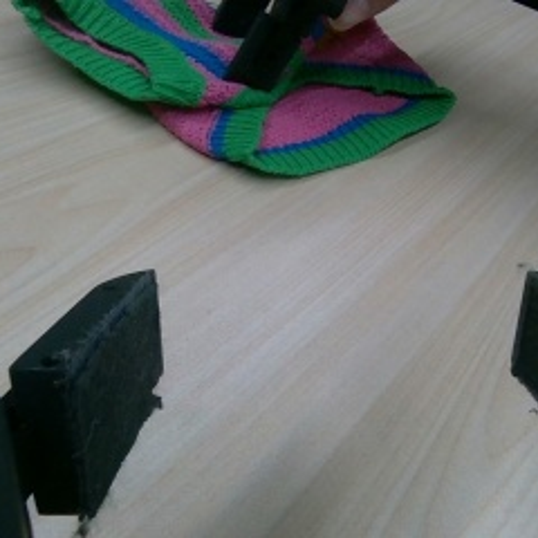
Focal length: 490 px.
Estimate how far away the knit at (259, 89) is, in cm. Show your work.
True size ≈ 20.1 cm
Edge pixels: (78, 68), (448, 112)
Apparent size = √((448 - 78)² + (112 - 68)²) = 373 px
Distance from the camera = focal length · true size / apparent size = 490 · 20.1 / 373 = 26.4 cm
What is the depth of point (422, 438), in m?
0.16
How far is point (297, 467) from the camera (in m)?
0.14
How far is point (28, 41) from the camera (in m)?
0.27
